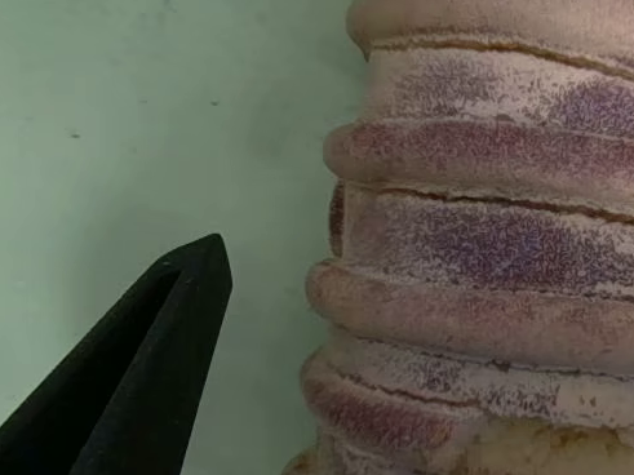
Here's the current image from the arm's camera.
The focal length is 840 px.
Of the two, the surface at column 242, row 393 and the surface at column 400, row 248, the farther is the surface at column 242, row 393.
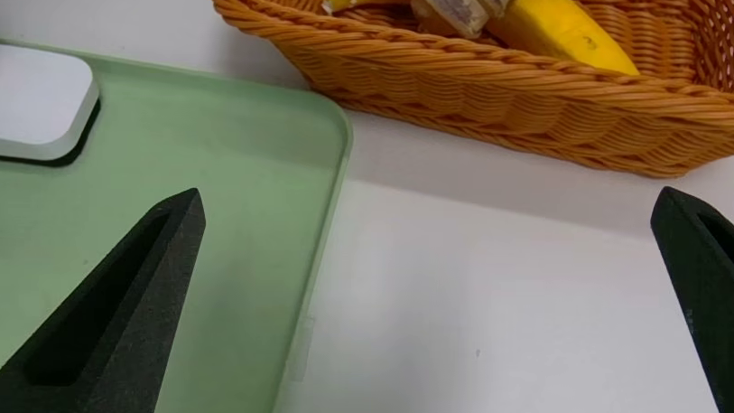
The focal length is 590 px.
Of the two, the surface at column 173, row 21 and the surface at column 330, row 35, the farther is the surface at column 173, row 21.
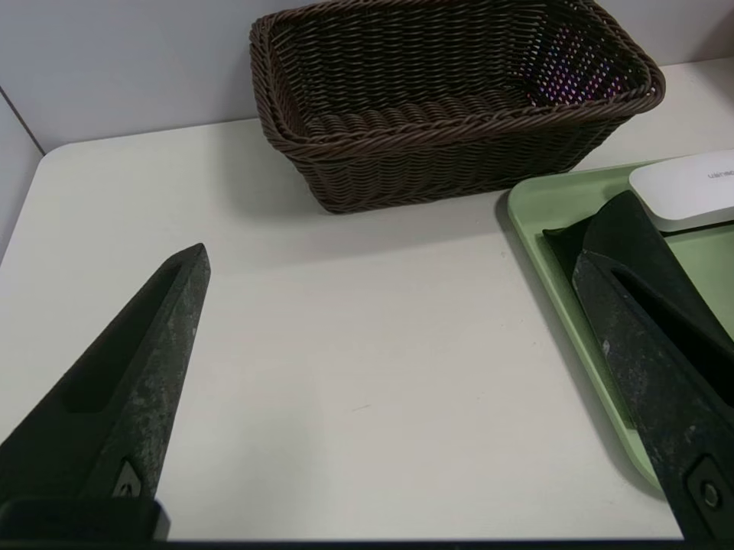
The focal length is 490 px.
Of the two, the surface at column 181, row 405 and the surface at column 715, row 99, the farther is the surface at column 715, row 99.
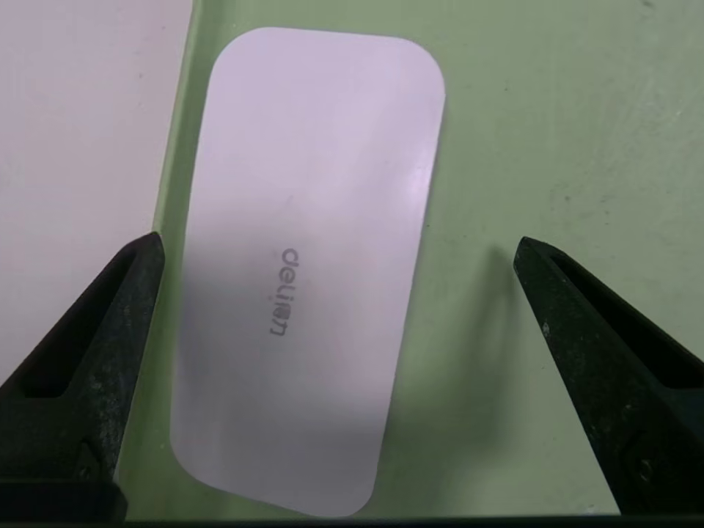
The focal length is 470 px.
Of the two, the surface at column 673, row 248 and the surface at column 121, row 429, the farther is the surface at column 673, row 248.
